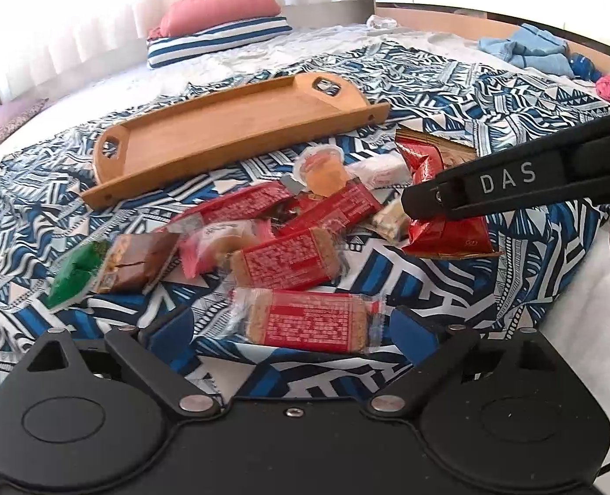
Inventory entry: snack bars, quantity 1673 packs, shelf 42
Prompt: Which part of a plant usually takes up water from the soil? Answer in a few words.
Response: The roots

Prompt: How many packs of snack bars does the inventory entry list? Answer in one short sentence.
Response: The entry lists 1673 packs of snack bars.

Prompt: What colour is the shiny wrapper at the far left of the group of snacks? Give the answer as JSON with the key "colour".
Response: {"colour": "green"}

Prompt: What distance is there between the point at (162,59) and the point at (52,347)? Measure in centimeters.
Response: roughly 139.8 cm

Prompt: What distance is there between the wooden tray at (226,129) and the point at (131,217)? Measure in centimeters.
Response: Around 19.0 cm, point to point.

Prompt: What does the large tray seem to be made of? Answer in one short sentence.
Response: It seems to be made of wood.

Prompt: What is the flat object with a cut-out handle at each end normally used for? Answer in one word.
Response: Carrying

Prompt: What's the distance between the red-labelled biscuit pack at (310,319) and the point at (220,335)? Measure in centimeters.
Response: Roughly 5.1 cm in a straight line.

